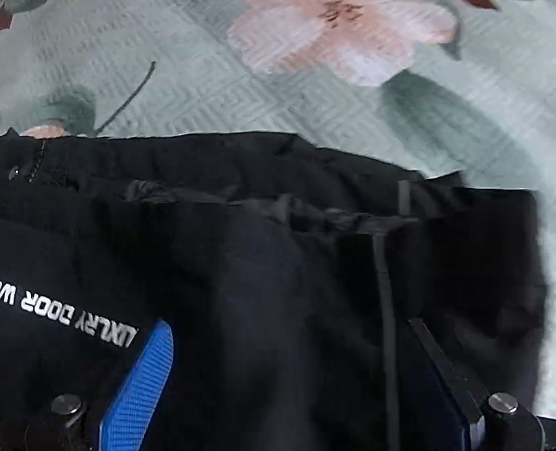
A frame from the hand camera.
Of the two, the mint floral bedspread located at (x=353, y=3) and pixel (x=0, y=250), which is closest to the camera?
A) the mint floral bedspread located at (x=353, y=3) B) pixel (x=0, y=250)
B) pixel (x=0, y=250)
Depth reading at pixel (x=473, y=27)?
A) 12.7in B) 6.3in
A) 12.7in
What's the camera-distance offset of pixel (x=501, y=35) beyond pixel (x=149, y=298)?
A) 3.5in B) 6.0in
B) 6.0in
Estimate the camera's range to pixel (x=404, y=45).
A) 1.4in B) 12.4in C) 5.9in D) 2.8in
B) 12.4in
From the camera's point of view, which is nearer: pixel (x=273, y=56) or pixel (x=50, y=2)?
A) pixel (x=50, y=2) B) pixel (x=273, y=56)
B) pixel (x=273, y=56)
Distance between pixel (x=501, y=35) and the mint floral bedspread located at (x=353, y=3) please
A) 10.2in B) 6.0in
B) 6.0in
